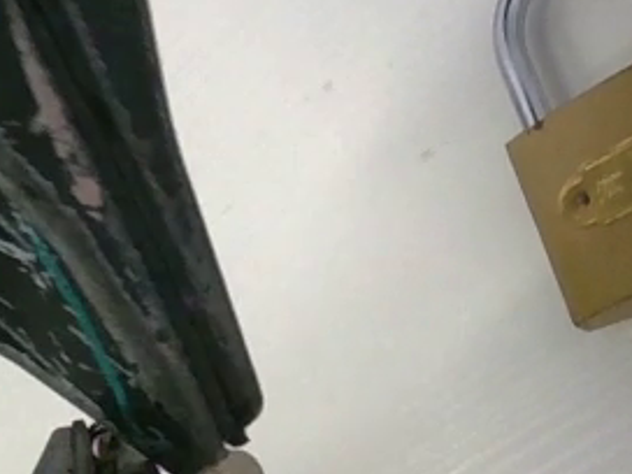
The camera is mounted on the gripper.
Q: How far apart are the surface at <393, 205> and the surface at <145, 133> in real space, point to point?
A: 7.7 inches
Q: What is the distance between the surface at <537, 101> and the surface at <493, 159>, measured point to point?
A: 0.7 inches
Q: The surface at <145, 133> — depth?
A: 3.9 inches
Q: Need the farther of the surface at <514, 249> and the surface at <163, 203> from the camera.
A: the surface at <514, 249>
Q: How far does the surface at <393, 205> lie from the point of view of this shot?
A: 11.5 inches
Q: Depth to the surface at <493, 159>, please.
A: 11.0 inches
